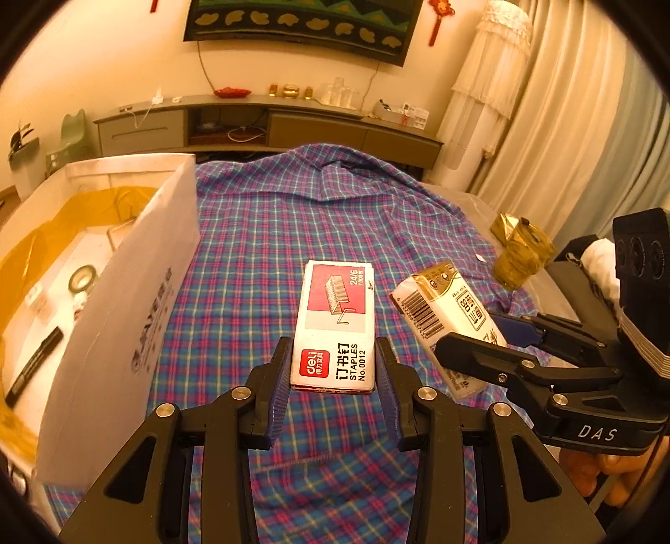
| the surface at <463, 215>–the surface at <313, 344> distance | 0.513 meters |
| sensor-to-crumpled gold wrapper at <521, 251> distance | 0.339 meters |
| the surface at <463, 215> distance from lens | 0.499 meters |
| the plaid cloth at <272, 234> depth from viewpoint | 0.342 meters |
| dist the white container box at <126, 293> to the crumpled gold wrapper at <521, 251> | 0.496 meters |
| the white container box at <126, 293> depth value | 0.130 meters |
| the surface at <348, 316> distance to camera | 0.122 meters |
